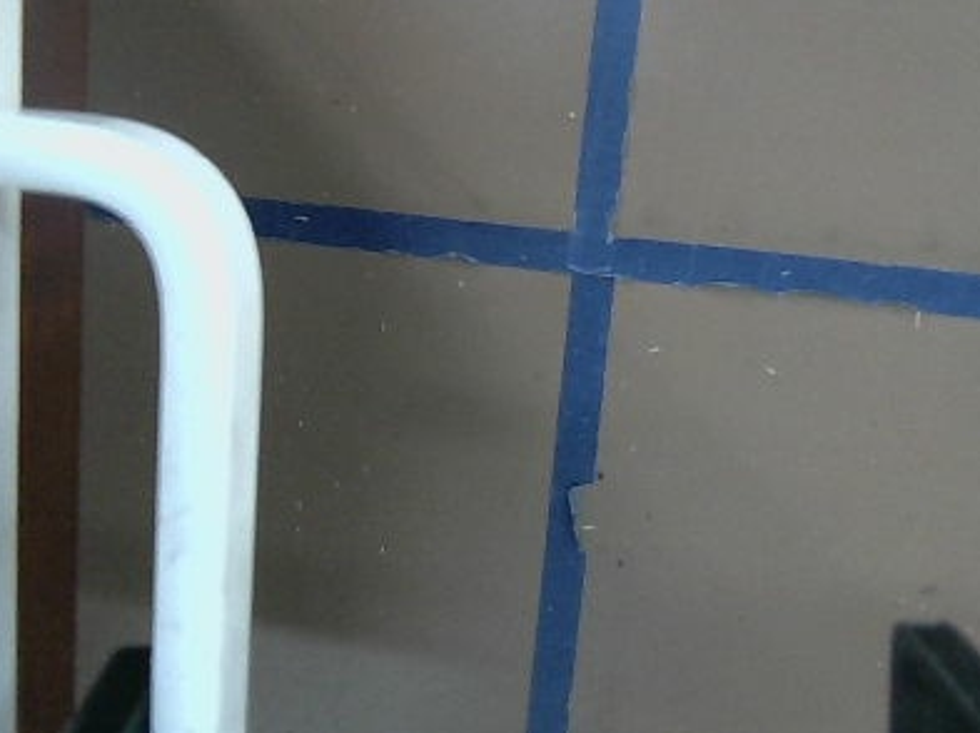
Do I correct left or right to get aligned with the white plastic bar handle at (203, 459)?
Left.

